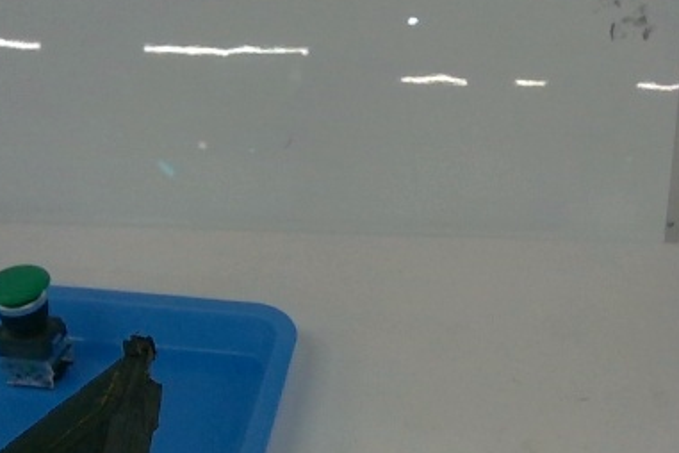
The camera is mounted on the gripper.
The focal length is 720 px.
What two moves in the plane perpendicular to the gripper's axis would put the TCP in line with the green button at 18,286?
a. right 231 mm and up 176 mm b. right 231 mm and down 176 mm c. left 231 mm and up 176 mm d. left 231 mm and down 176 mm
d

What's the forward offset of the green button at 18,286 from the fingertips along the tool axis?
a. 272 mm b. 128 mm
a

